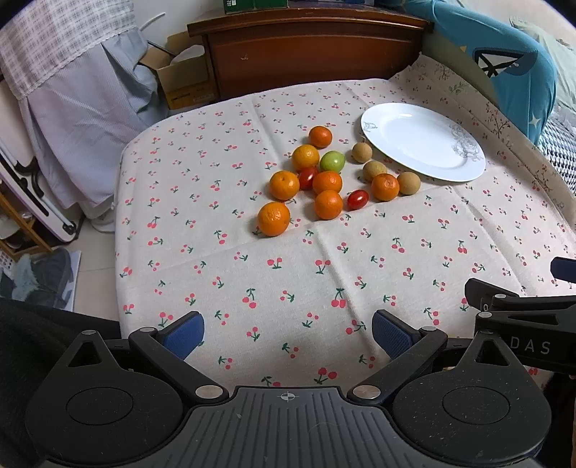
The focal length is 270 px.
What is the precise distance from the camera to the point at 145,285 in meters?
0.24

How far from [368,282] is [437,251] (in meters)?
0.09

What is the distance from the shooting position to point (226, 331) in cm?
22.0

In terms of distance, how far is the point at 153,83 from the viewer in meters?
0.52

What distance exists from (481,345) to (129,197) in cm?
38.9

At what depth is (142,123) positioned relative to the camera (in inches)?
21.59

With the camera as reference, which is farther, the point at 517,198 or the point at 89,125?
the point at 89,125

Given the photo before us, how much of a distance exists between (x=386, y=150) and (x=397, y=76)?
0.992ft

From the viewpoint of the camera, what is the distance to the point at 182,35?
0.62m

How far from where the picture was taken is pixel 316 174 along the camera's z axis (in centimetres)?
30.2

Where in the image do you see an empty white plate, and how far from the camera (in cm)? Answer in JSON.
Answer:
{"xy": [423, 140], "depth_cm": 35.5}

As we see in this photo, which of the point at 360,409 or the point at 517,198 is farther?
the point at 517,198

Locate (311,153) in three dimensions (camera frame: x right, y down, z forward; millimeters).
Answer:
(27, -112, 302)

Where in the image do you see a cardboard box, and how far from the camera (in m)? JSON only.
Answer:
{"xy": [184, 79], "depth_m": 0.534}

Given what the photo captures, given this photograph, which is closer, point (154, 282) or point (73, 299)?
point (154, 282)

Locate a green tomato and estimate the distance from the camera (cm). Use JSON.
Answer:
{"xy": [332, 161], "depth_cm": 30.3}

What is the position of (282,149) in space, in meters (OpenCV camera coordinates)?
(-0.009, -0.134, 0.348)

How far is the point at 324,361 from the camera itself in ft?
0.66

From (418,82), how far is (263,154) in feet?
1.28

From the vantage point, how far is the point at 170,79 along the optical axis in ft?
1.72
